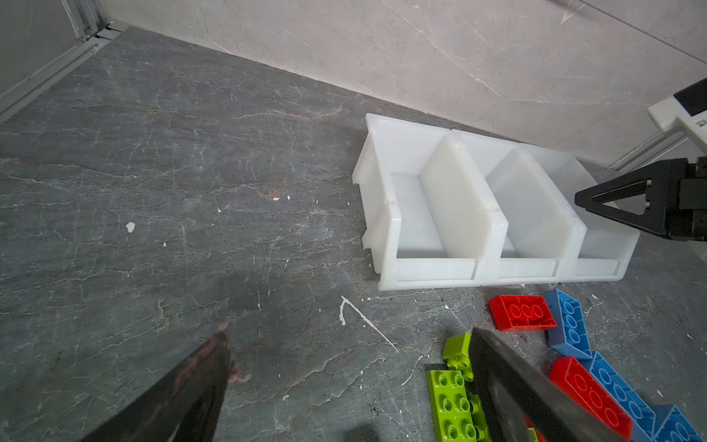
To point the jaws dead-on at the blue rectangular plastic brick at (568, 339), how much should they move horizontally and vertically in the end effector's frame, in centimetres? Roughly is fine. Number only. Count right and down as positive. (24, 15)
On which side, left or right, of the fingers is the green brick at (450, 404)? right
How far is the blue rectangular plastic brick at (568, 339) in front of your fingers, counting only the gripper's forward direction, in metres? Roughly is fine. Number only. 0.12
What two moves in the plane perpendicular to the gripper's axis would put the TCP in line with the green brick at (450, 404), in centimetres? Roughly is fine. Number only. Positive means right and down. (8, 14)
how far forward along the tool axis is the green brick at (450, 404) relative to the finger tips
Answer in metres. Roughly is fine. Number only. 0.05
